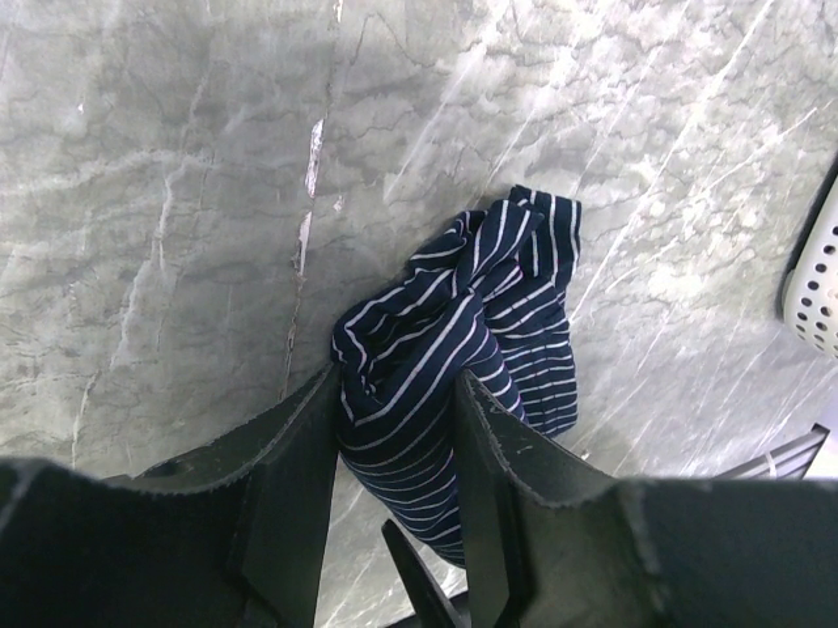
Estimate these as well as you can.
From the hand's current position, the fabric located at column 478, row 304 is to the right.
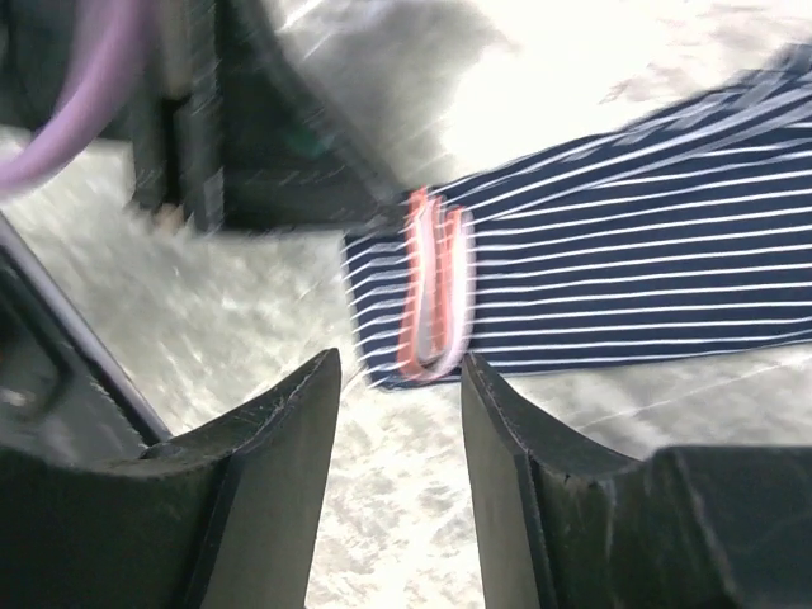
From the hand's current position, the striped fabric located at column 650, row 241 is to the right.
